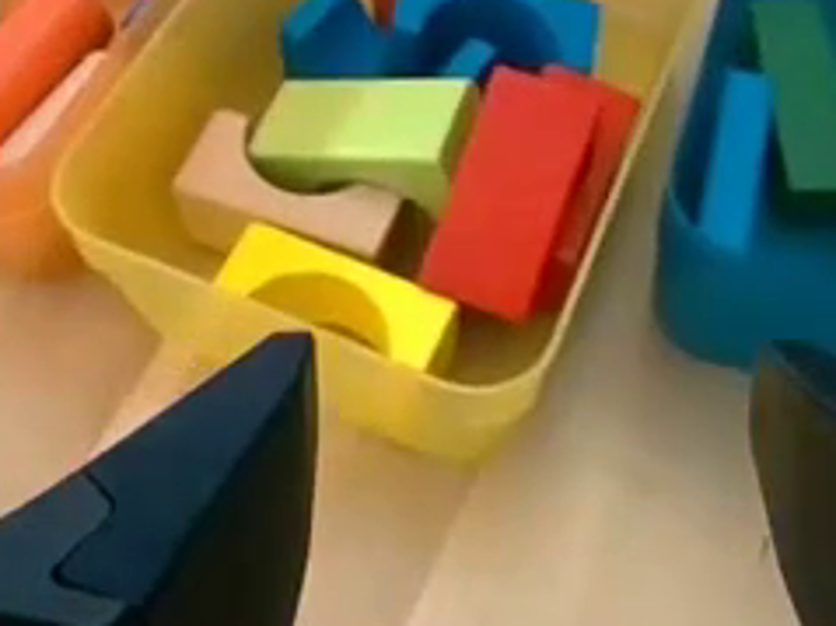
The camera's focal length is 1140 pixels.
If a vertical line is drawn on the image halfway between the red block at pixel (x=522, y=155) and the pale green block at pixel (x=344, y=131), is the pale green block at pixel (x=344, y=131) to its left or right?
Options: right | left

left

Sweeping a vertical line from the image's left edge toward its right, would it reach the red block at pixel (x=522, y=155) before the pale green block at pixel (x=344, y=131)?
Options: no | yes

no

